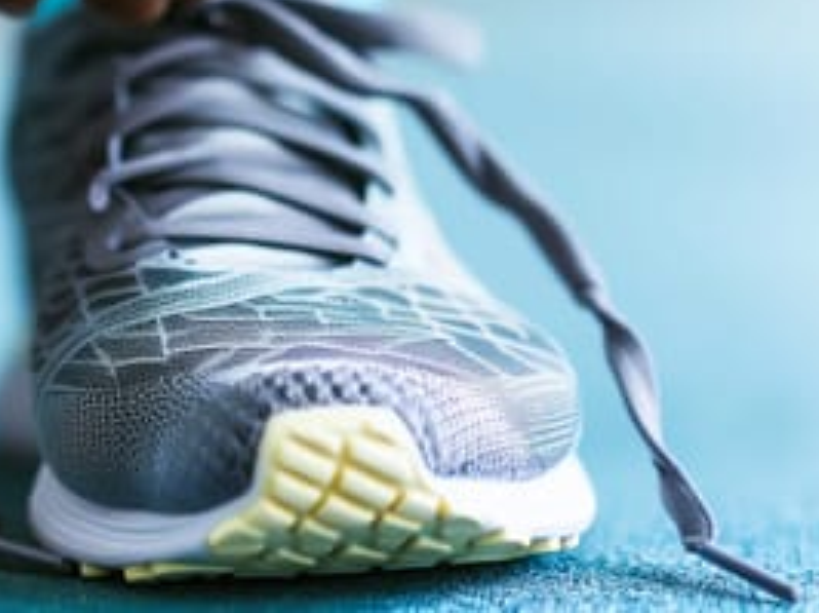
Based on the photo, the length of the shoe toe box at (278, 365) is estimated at 0.098 metres.
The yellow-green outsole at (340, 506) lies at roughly 0.546 metres from the camera.
